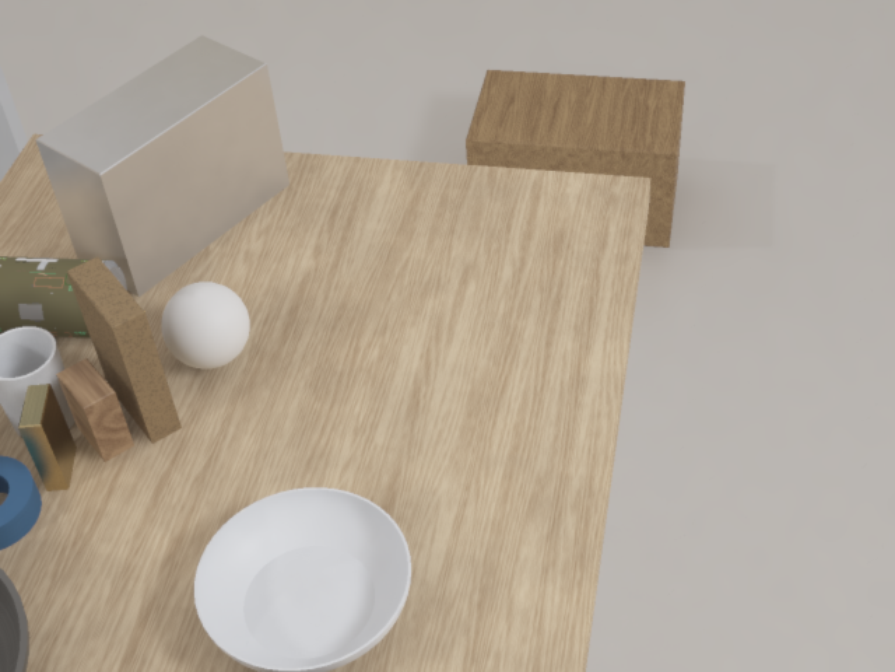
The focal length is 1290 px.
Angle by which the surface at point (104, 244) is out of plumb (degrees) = 0
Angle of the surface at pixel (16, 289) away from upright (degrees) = 54
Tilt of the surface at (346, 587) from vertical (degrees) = 90
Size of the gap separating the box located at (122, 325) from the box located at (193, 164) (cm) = 7.3
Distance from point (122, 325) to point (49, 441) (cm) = 8.5
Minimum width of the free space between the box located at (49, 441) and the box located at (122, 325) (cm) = 3.9
